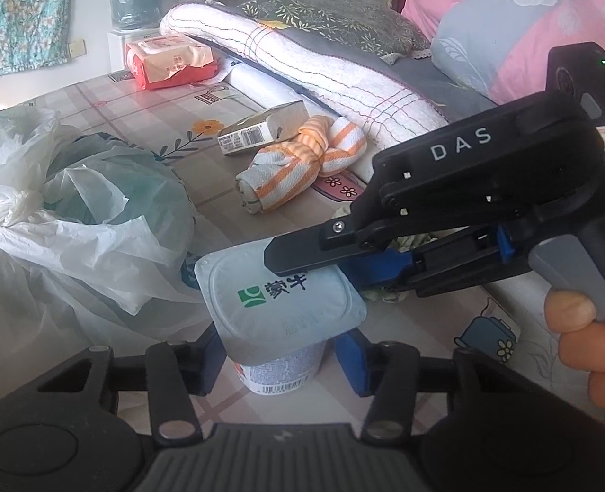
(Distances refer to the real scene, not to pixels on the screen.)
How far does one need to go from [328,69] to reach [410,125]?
139 millimetres

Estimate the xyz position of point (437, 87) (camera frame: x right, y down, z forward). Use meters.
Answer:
(0.213, -0.243, 0.482)

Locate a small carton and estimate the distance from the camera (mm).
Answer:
(264, 130), 280 mm

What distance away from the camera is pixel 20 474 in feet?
0.119

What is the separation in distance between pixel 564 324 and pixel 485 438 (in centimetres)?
9.0

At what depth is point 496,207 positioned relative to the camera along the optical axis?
4.57 inches

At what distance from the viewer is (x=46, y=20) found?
110.0cm

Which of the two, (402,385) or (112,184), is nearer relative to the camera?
(402,385)

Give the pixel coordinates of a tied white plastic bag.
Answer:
[56,215]

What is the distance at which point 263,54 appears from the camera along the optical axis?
42.5 cm

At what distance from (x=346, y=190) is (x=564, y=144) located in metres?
0.230

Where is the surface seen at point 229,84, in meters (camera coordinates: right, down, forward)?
(-0.108, -0.245, 0.488)

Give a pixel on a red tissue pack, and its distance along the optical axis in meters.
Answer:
(170,63), 0.431 meters

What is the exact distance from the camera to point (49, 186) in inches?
5.57

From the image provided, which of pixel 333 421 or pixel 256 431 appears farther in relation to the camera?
pixel 333 421

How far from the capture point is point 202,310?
0.189 m

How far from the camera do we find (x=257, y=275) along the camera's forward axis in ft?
0.488

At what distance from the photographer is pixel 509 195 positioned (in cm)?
10.9

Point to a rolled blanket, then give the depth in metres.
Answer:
(302,59), 0.399 metres

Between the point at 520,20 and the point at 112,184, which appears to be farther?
the point at 520,20

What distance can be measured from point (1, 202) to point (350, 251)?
0.164 meters

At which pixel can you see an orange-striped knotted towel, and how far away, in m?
(302, 158), 0.284 m

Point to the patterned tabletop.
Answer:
[165, 149]
